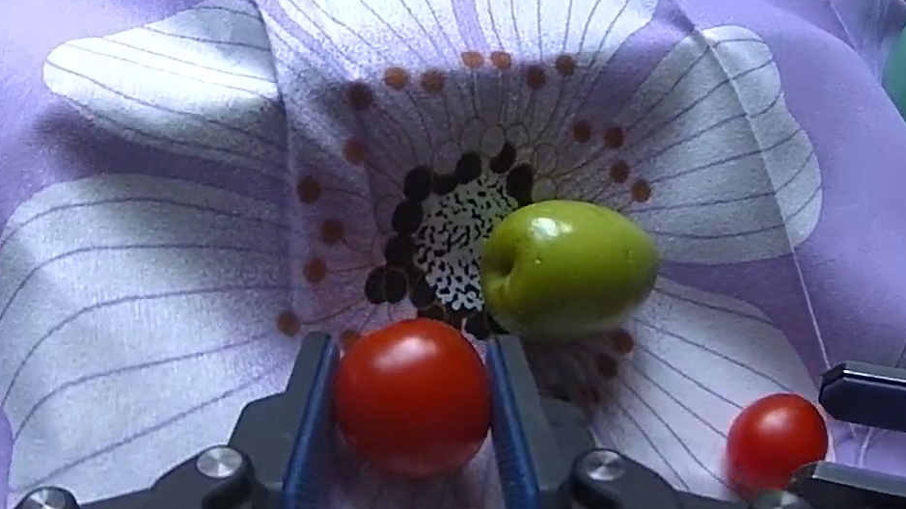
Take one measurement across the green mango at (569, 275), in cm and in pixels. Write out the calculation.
Real span ≈ 3.1 cm
Edges: (569, 200), (569, 338)
Span in pixels = 338 − 200 = 138 px
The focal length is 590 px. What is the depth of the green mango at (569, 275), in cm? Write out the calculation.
Distance = focal length × real span ÷ span in pixels = 590 × 3.1 ÷ 138 = 13.3 cm
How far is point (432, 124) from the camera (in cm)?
13.8
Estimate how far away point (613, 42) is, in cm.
15.4
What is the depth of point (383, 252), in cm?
13.8
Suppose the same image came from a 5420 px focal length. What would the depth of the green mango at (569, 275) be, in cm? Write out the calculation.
Distance = focal length × real span ÷ span in pixels = 5420 × 3.1 ÷ 138 = 121.8 cm
